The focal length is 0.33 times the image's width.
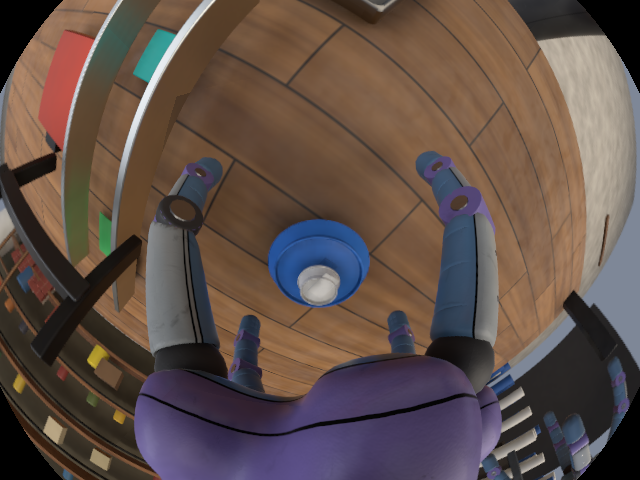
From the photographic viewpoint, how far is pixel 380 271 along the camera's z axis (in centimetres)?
23.6

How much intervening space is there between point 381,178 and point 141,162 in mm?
209

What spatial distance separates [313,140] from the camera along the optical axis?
0.552 ft

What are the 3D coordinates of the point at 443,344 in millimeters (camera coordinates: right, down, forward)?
(34, 29, 47)

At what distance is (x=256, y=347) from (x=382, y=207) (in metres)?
0.179

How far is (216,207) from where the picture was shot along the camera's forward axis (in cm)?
19.6

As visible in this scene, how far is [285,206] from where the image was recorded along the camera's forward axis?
0.198m

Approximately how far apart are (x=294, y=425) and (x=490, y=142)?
0.879ft

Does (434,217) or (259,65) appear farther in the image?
(434,217)

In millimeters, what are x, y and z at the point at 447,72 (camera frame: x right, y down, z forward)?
(120, -158, 129)

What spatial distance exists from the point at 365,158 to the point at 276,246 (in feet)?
0.362

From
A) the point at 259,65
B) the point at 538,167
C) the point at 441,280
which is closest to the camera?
the point at 441,280

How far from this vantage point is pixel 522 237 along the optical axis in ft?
0.710

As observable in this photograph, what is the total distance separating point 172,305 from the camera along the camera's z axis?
4.9 centimetres

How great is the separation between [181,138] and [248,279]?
175 millimetres

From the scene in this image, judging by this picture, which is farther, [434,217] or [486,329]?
[434,217]

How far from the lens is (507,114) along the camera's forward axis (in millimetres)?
140

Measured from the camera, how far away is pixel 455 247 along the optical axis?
0.063 meters

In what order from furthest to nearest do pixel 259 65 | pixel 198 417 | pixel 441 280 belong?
1. pixel 259 65
2. pixel 441 280
3. pixel 198 417

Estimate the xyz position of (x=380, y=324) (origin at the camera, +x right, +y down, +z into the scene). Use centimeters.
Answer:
(8.8, 12.4, 28.5)

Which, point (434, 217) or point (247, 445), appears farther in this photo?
point (434, 217)

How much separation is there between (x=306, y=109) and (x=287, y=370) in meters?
0.419

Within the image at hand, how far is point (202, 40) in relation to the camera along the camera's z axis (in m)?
0.080
